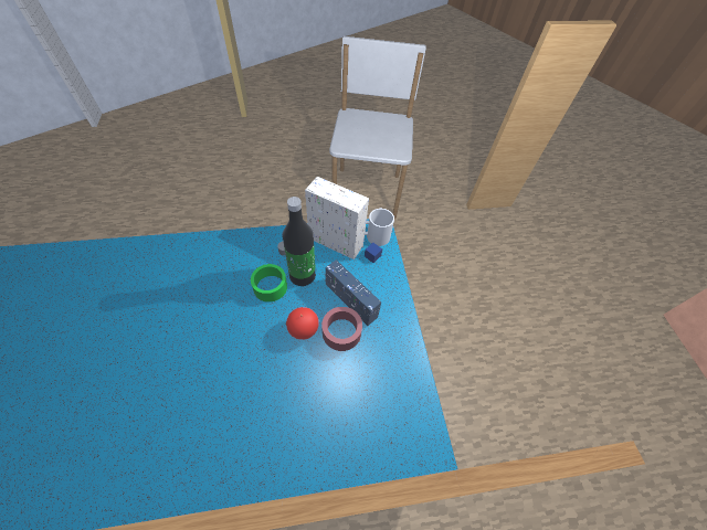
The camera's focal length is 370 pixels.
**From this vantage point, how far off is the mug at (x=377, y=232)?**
108.4 cm.

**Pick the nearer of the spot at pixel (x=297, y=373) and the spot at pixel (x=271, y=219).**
The spot at pixel (x=297, y=373).

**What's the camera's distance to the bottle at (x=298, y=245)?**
88.6 cm.

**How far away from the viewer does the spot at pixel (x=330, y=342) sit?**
91.4 cm.

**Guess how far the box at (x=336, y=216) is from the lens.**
98.8 cm.

